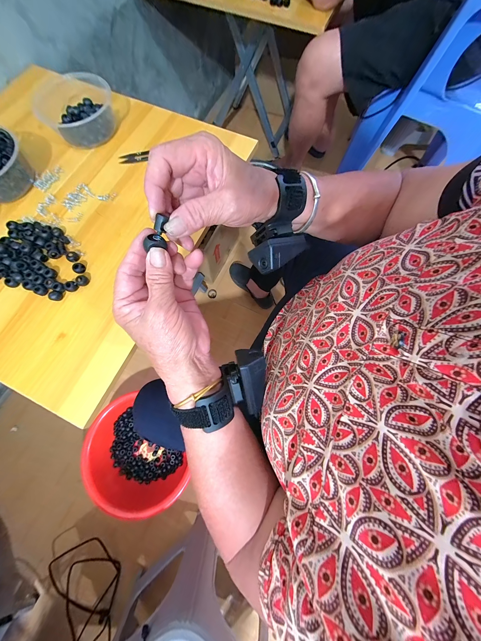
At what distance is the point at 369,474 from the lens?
12.1 centimetres

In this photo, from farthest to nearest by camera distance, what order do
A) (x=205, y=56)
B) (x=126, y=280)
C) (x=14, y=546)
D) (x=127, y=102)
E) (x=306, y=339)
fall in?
(x=205, y=56), (x=14, y=546), (x=127, y=102), (x=306, y=339), (x=126, y=280)

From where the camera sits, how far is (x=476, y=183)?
167mm

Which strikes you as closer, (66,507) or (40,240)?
(40,240)

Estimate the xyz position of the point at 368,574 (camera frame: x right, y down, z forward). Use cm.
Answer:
(6.2, 12.3, 10.4)

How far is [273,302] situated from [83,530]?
95.5 centimetres

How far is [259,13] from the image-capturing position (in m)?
0.508

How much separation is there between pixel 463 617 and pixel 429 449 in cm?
5.5

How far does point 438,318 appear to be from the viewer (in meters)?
0.128

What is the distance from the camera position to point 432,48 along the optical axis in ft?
1.460

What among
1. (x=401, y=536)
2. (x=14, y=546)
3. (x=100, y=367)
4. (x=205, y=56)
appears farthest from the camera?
(x=205, y=56)

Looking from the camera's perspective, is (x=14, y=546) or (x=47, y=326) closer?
(x=47, y=326)

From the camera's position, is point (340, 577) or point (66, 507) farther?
point (66, 507)

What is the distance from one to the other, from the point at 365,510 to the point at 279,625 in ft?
0.367

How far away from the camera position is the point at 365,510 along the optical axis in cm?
11.1

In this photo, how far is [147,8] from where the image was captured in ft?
2.027

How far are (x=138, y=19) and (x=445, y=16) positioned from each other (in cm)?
78.0

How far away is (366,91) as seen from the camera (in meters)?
0.545

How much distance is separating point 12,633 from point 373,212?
50.98 inches

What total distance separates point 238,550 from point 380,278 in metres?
0.269

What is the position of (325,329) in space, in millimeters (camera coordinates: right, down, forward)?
(76, 8, 192)

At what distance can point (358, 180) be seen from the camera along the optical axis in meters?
0.235

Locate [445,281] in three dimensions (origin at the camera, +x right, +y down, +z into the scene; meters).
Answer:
(0.131, -0.025, 0.137)
